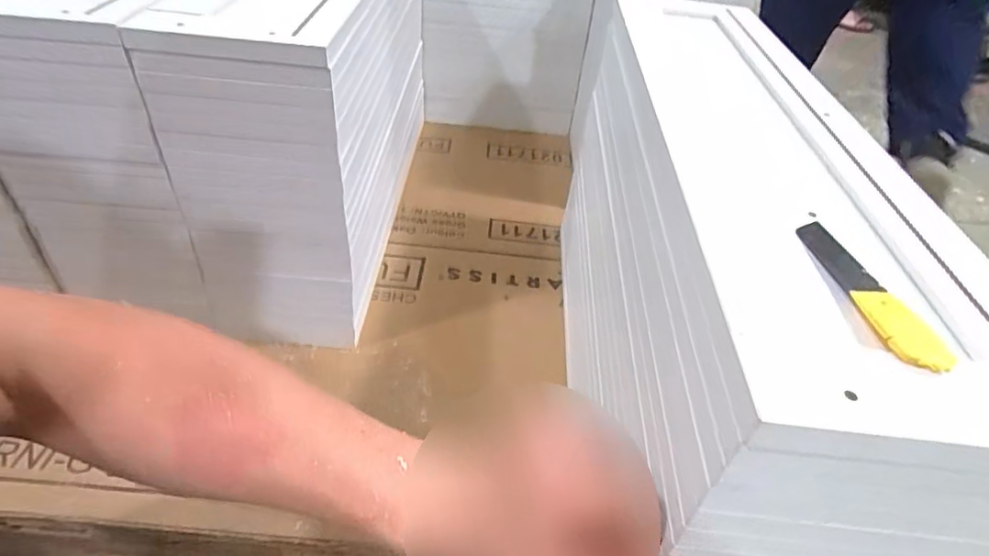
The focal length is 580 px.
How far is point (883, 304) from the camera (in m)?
0.236
